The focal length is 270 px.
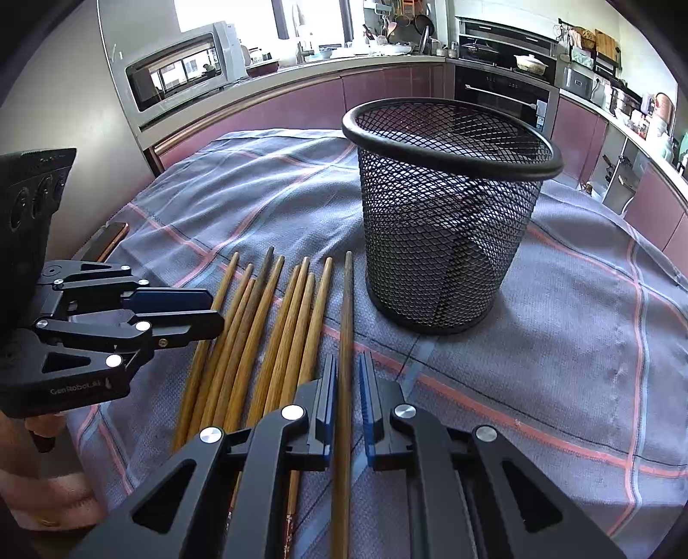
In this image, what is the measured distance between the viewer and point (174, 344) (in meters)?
0.12

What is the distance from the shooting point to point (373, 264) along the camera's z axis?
0.13 meters

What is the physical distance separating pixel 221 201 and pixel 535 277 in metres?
0.28

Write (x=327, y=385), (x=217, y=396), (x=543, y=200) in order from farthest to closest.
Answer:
(x=543, y=200) > (x=217, y=396) > (x=327, y=385)

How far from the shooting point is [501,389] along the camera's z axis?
10.9 cm

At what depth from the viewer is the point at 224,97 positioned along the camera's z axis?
46.6 centimetres

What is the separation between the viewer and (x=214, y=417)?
0.376 ft

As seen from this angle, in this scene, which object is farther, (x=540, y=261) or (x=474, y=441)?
(x=540, y=261)

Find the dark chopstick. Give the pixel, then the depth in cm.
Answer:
[345,327], 13.9 cm

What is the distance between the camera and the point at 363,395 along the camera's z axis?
0.315 feet

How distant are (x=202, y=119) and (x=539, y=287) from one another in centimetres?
71.0

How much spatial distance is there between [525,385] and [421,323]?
67 millimetres

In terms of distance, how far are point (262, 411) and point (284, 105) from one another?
32.74 inches

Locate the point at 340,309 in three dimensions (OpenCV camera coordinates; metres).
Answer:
(-0.003, 0.007, 0.149)

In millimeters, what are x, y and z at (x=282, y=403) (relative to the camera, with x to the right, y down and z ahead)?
(-30, 51, 117)

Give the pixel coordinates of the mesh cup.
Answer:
(446, 240)

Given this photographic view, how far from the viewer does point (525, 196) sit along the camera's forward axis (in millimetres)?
71

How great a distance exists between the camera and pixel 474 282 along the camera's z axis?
0.340ft

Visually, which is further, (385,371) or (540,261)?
(540,261)
